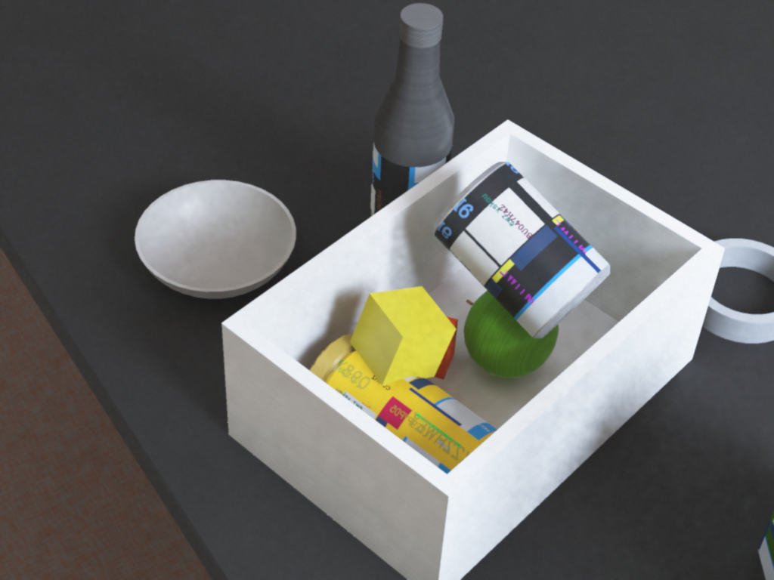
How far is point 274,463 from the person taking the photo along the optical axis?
1.010 m

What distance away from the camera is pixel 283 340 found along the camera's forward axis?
3.290 ft

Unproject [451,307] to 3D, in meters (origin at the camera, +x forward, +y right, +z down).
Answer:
(1.130, 0.051, 0.014)

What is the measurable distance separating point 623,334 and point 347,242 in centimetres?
20.3

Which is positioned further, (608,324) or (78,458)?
(78,458)

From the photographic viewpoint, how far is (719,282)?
1166 mm

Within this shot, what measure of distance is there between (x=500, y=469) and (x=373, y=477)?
8.2cm

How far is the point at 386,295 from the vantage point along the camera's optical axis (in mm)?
988

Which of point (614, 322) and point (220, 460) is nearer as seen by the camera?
point (220, 460)

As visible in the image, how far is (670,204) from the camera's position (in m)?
1.229

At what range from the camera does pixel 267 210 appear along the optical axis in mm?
1168

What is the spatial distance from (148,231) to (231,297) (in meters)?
0.093

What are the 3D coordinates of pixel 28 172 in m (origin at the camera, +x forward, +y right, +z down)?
(1.224, -0.306, -0.100)

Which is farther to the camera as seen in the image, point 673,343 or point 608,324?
point 608,324

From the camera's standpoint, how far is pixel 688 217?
3.998 feet

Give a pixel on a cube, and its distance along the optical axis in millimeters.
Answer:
(402, 334), 959 millimeters

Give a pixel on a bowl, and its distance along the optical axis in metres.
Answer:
(215, 238), 1.172 metres

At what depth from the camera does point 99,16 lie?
138.1cm

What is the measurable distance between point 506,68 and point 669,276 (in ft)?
1.200
